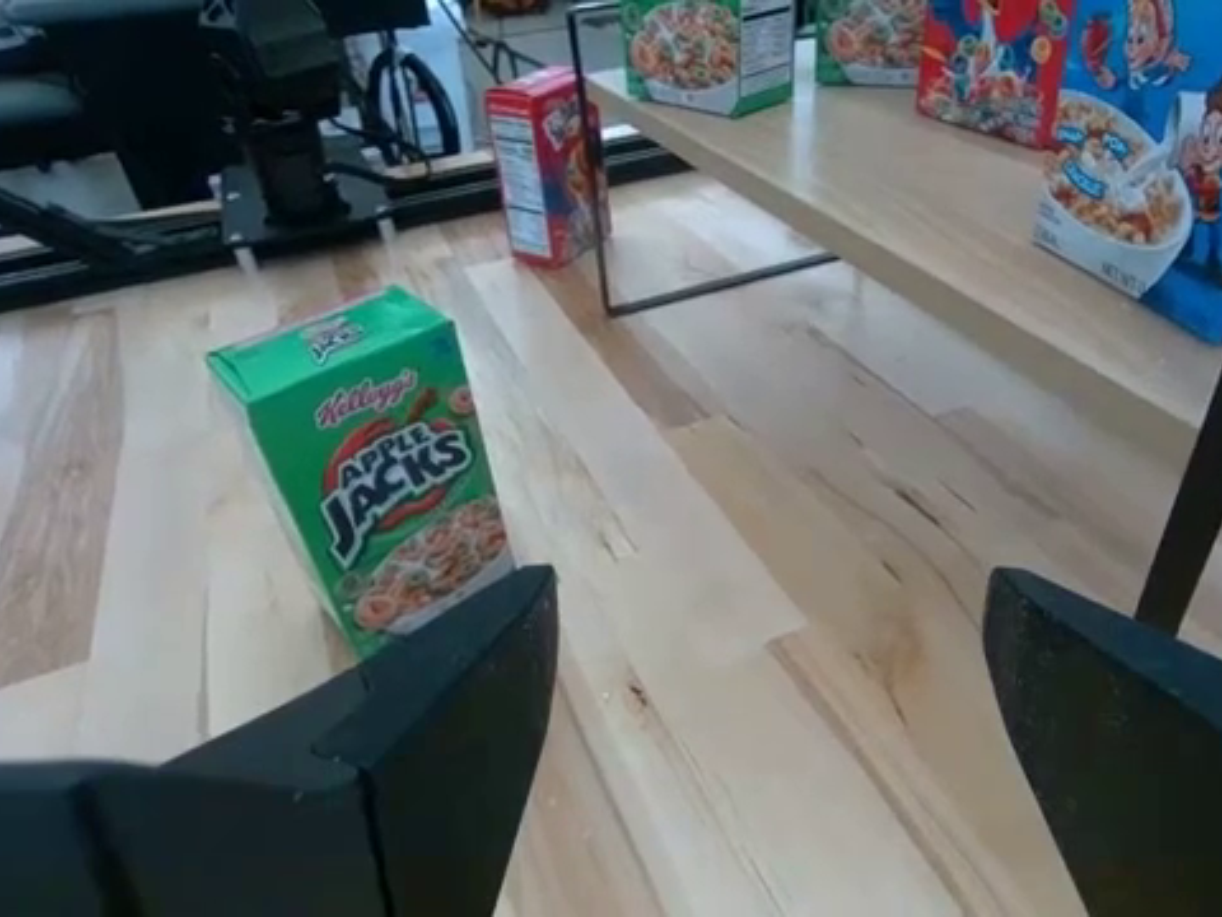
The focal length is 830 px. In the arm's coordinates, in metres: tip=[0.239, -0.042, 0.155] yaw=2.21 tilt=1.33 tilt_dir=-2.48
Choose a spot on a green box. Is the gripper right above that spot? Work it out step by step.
Green box: pixel (370, 459)
Spot straight below the gripper: below the picture
Offset right in the picture ≈ -0.131 m
Offset up in the picture ≈ 0.154 m
Picture right, in the arm's axes = (cos(yaw), sin(yaw)) = (cos(2.21), sin(2.21)) = (-0.597, 0.803)
Picture up, in the arm's axes = (-sin(yaw), cos(yaw)) = (-0.803, -0.597)
Move = offset right × picture right + offset up × picture up = -0.131 × (-0.597, 0.803) + 0.154 × (-0.803, -0.597) = (-0.045, -0.197) m
Target = tip + move = (0.239, -0.042) + (-0.045, -0.197) = (0.194, -0.239) m
Distance to move = √((-0.045)² + (-0.197)²) = 0.202 m
Lined up (within 0.02 m)? 0.202 ≥ 0.02, so no
